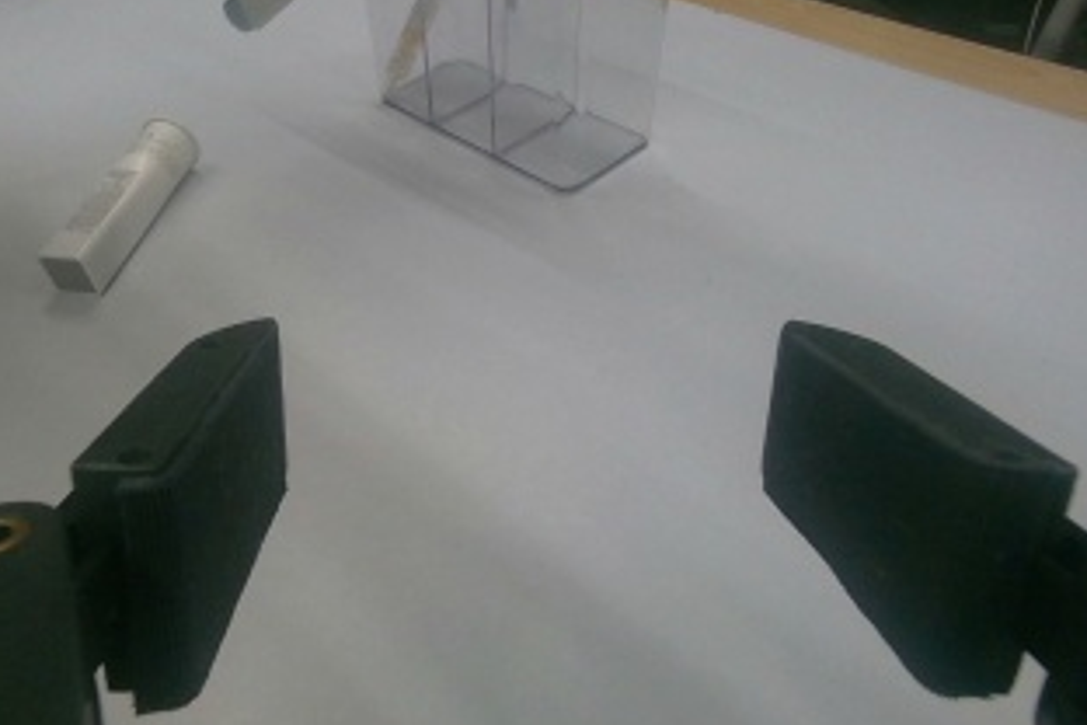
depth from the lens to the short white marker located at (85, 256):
0.275 meters.
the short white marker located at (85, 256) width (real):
0.024 meters.
